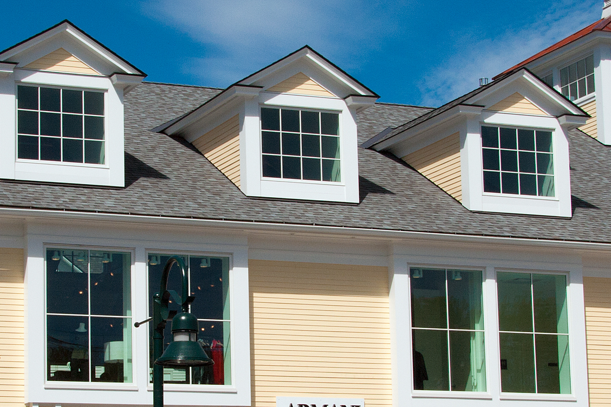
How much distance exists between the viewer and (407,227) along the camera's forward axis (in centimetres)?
2389

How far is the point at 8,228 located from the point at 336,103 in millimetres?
6525

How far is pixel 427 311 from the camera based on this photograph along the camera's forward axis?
24090 millimetres

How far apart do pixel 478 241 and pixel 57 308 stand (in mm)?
7534

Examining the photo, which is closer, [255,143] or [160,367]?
[160,367]

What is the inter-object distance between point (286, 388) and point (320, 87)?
558 cm

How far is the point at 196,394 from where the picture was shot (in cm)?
2202

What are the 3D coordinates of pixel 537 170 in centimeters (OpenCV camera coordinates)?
(440, -62, 2637)

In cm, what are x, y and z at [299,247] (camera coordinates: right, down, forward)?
(-10, 75, 2358)

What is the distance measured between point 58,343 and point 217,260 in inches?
122

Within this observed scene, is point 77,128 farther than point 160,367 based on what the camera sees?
Yes

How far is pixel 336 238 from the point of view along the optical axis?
2372 cm

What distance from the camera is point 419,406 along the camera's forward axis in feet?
76.8

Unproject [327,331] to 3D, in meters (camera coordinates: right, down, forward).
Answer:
(0.38, 2.19, 23.48)

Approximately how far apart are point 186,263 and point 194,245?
34cm

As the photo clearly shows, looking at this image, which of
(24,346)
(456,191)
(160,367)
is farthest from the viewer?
(456,191)

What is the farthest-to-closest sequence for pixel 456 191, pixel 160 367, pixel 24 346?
1. pixel 456 191
2. pixel 24 346
3. pixel 160 367

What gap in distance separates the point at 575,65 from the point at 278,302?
13736 mm

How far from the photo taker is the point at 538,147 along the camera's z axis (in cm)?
2642

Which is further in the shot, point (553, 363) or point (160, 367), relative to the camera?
point (553, 363)

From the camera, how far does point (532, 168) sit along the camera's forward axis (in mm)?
26341

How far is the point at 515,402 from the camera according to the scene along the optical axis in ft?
79.0

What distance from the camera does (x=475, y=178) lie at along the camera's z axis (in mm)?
25671
